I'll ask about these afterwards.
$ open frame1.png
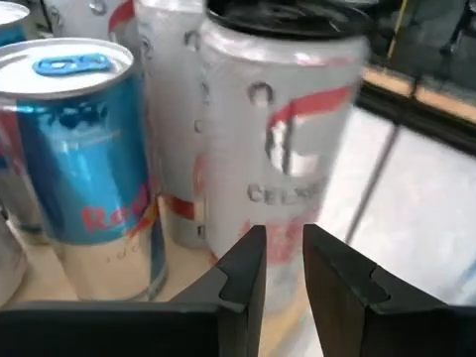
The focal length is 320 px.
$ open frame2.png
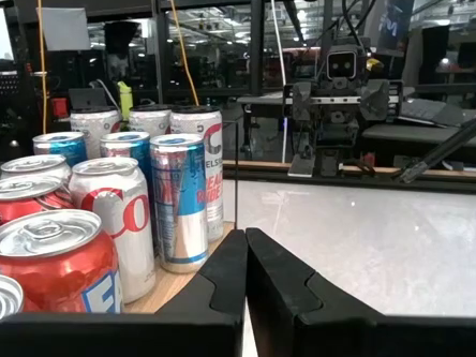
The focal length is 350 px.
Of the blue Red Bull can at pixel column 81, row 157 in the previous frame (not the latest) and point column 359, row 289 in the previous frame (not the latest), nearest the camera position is point column 359, row 289 in the previous frame (not the latest).
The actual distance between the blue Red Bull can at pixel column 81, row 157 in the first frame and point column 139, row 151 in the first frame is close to 24 mm.
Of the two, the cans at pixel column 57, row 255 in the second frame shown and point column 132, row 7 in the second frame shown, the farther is point column 132, row 7 in the second frame shown.
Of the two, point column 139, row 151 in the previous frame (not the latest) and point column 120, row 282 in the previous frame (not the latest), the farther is point column 120, row 282 in the previous frame (not the latest).
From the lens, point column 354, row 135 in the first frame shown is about 442 mm away.
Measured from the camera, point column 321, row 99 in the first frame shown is 97 mm away.
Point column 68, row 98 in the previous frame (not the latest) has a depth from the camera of 102 mm.
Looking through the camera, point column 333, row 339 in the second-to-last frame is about 75 mm away.
